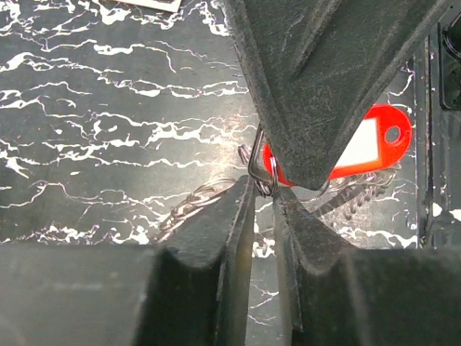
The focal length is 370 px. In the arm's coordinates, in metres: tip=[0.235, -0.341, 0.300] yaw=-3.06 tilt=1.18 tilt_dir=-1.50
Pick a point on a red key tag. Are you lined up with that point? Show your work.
Red key tag: pixel (369, 151)
Spot straight below the gripper: (260, 185)
Gap right in the picture ≈ 0.034 m
Gap up in the picture ≈ 0.004 m
Picture right, in the arm's axes = (cos(yaw), sin(yaw)) = (cos(-3.06), sin(-3.06)) = (-0.997, -0.082)
Picture up, in the arm's axes = (-sin(yaw), cos(yaw)) = (0.082, -0.997)
Move = gap right · picture right + gap up · picture up = 0.034 · (-0.997, -0.082) + 0.004 · (0.082, -0.997) = (-0.034, -0.007) m
Goal = tip + move = (0.235, -0.341) + (-0.034, -0.007) = (0.201, -0.348) m
Length of the move = √((-0.034)² + (-0.007)²) = 0.035 m
Lined up (within 0.02 m)? 0.035 ≥ 0.02, so no
